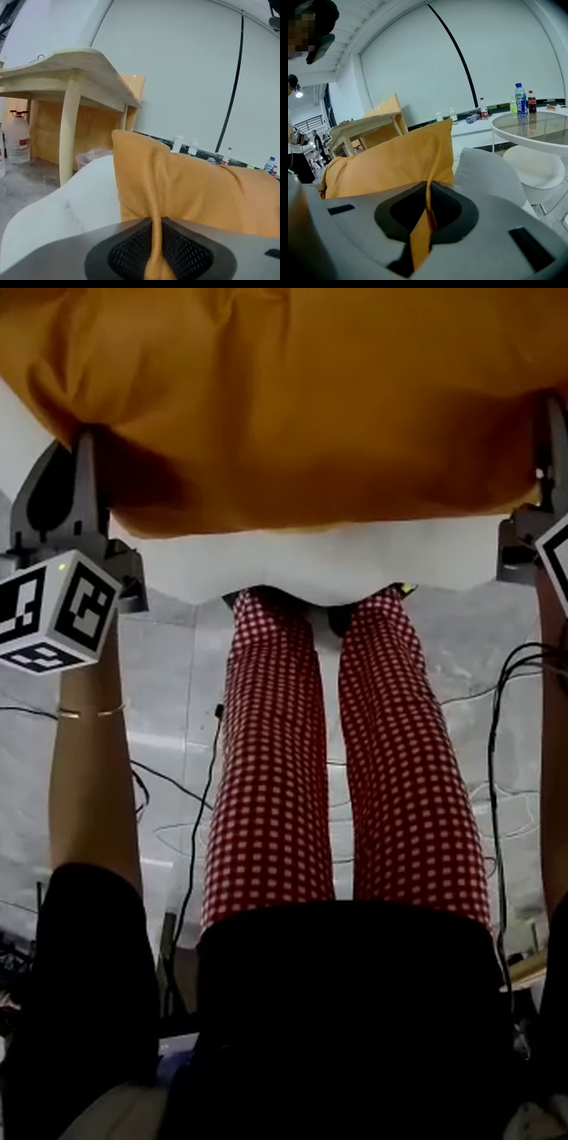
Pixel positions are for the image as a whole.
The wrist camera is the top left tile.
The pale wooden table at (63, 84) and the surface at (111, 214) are 409 mm apart.
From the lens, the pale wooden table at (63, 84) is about 352 mm away.
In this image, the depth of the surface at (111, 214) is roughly 211 mm.
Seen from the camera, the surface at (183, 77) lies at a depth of 1133 mm.
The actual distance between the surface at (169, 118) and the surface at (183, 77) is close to 456 mm.
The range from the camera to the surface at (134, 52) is 1195 mm.
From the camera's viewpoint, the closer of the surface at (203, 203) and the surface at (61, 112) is the surface at (203, 203).
